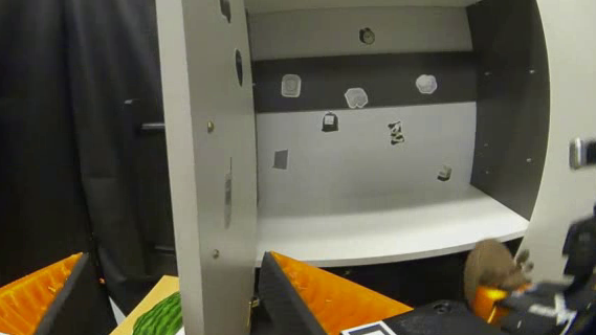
Given point <213, 156> and point <367, 79>, the farther one from the lens is point <367, 79>.
Between point <132, 239> and point <24, 7>, the one lying at greater depth is point <132, 239>.
The distance between the lens and point <286, 236> is 52.3 cm.
The distance between the lens and point <284, 233> is 53.4 cm.
The vector from point <367, 79> to point <398, 292> has a length of 48.7 cm.
Relative to the camera, point <398, 292> sits at a depth of 62.5 cm.
distance from point <286, 236> to point <213, 156> is roughly 35.0 cm
